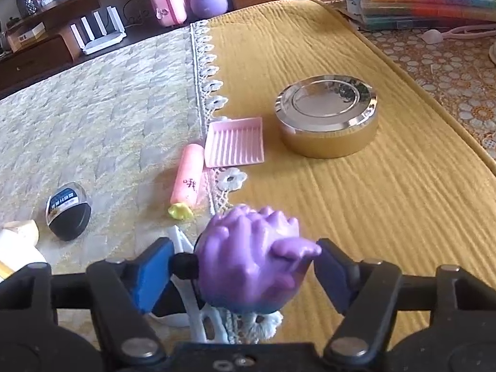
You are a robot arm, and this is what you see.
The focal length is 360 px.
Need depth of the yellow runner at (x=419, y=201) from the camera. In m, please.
I'd estimate 0.192 metres.

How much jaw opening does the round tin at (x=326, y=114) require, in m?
0.068 metres or so.

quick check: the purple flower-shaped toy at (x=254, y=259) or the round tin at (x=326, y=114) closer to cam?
That would be the purple flower-shaped toy.

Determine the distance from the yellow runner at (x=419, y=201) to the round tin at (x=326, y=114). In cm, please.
8.5 centimetres or so.

